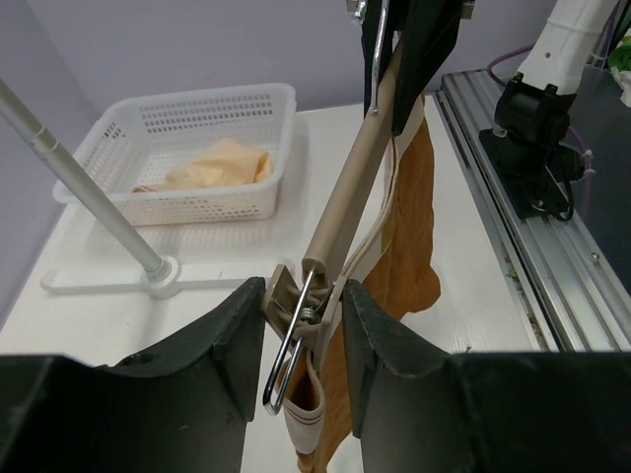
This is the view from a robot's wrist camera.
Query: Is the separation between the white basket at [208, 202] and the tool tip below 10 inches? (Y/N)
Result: N
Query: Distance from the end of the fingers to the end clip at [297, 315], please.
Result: 1.3 centimeters
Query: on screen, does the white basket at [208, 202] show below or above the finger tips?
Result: above
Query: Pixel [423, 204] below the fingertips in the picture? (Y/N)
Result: N
